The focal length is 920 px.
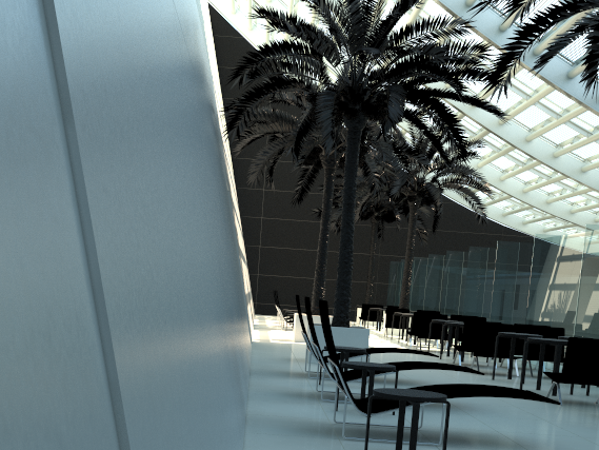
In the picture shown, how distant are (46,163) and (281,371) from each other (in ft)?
40.2

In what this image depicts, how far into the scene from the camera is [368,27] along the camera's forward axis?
15.9 meters

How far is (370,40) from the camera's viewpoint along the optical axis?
52.5 ft

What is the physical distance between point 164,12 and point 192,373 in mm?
2801

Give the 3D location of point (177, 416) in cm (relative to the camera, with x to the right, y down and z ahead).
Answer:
(-36, 56, 264)

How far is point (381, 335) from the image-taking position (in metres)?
28.3

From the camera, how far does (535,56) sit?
2260 cm

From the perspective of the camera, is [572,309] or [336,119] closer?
[336,119]

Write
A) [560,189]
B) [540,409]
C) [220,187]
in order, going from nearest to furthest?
[540,409]
[220,187]
[560,189]

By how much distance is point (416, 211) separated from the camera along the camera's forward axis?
97.1ft

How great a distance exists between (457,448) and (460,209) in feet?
113

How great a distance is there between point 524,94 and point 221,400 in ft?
72.7

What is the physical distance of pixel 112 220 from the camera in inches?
79.3

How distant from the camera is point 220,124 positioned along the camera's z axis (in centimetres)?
2237

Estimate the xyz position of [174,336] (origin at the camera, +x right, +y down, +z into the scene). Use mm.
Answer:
(-405, 356, 2945)

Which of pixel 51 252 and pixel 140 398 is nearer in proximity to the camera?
pixel 51 252

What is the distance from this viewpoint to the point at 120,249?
207 cm

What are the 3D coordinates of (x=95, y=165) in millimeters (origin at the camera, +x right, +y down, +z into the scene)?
(-417, -118, 1913)

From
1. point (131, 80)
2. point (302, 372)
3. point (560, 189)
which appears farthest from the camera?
point (560, 189)

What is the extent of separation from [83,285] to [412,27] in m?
15.3

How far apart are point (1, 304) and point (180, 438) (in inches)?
63.3

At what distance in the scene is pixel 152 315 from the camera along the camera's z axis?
244 cm

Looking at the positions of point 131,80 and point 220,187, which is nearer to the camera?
point 131,80
